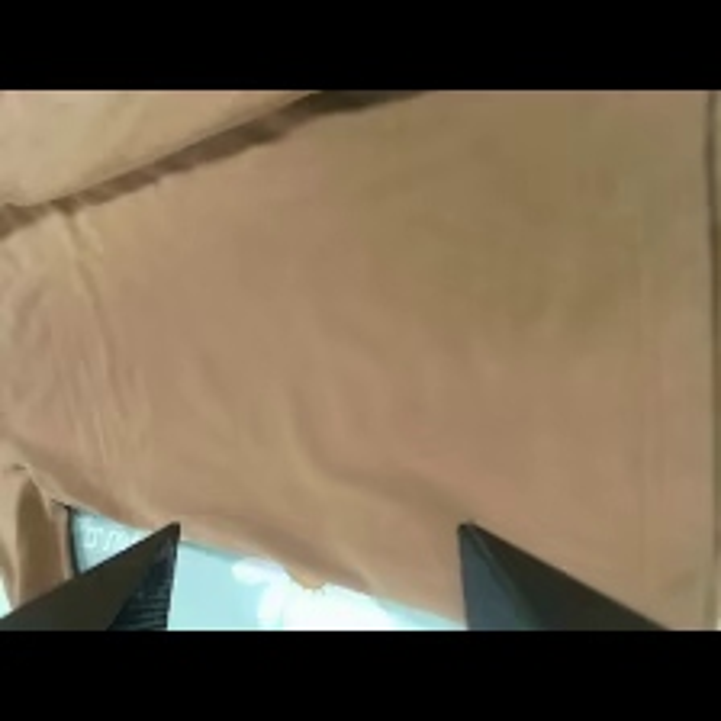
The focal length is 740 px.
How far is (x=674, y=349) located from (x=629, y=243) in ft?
0.115

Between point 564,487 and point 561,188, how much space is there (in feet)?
0.329

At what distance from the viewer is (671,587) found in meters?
0.237

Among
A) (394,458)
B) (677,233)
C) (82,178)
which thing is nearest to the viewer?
(677,233)

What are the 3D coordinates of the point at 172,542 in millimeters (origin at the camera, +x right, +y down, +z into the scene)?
(-35, 35, 184)

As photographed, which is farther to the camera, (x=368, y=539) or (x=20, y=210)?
(x=20, y=210)

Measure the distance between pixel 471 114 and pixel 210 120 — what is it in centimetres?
13.7

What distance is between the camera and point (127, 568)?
16.0 cm

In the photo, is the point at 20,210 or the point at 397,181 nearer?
the point at 397,181

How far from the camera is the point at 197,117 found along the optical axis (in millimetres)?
344

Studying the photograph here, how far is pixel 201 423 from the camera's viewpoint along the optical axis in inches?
15.52

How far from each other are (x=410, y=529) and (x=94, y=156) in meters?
0.266

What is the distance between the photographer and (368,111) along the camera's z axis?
28.1 centimetres

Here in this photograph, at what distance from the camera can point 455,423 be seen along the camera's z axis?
0.926ft

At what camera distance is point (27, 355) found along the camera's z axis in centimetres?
51.7

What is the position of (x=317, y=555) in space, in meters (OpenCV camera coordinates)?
(0.002, 0.074, 0.351)

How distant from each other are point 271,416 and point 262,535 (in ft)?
0.216

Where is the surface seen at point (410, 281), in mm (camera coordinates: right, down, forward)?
(37, -46, 283)

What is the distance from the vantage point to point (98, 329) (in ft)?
1.467

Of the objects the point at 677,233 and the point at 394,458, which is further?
the point at 394,458

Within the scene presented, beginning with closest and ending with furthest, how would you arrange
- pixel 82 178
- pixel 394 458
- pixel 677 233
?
pixel 677 233 → pixel 394 458 → pixel 82 178

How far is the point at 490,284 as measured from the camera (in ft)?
0.853

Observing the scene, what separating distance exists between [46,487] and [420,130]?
396 millimetres
